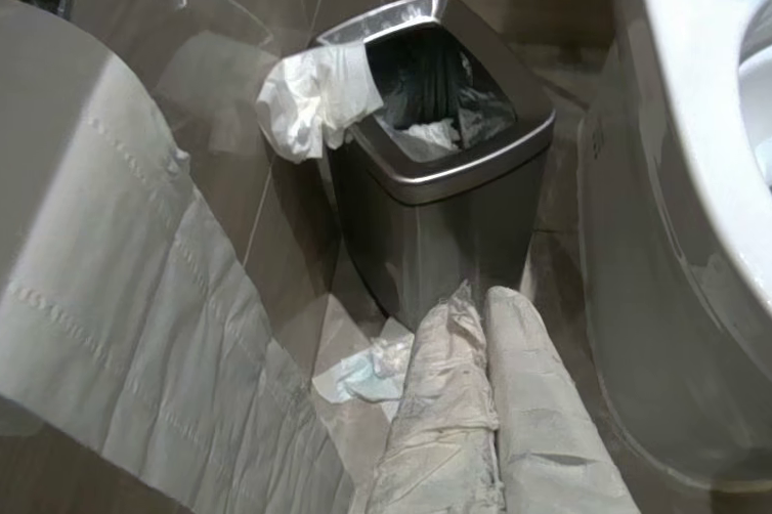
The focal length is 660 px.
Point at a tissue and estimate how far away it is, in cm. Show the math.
Location: (316, 97)
Endpoints: (259, 122), (374, 83)
Apparent span = sqrt((374 - 259)^2 + (122 - 83)^2) = 121 px
Actual span ≈ 10.8 cm
Distance from the camera = focal length * actual span / apparent span = 660 * 10.8 / 121 = 58.9 cm
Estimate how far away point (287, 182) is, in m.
0.67
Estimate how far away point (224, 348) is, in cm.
28.6
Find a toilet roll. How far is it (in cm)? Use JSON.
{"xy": [11, 261], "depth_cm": 16.0}
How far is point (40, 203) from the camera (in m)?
0.17
